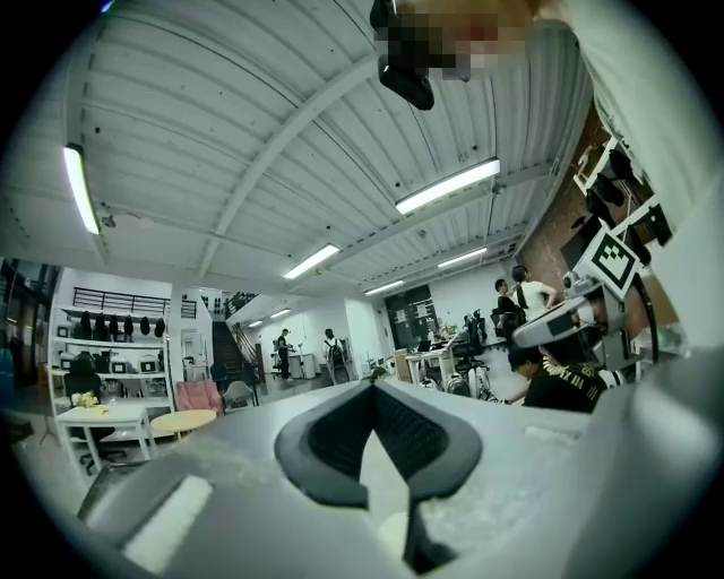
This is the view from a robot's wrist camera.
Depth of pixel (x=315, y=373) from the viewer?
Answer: 4.49 m
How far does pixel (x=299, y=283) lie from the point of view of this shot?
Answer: 3.64 m
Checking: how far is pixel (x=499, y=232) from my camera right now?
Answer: 3.28 m
